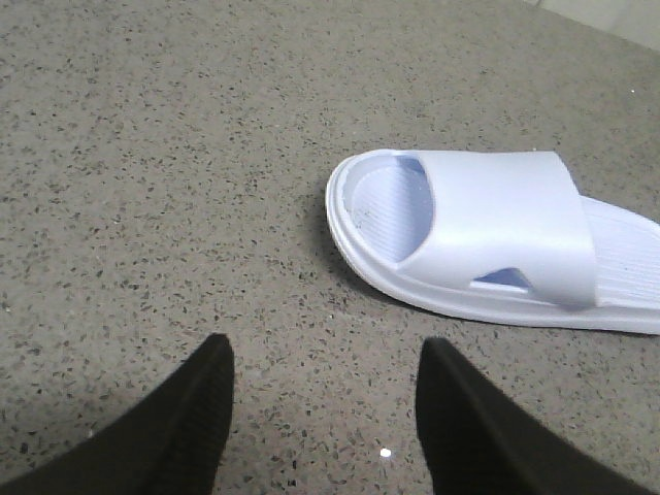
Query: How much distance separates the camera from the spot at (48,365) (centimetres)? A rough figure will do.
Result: About 19 cm
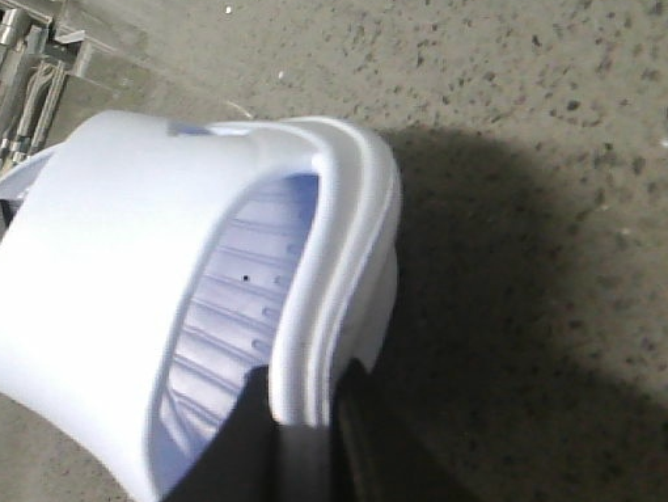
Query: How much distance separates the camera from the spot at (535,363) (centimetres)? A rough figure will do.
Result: About 14 cm
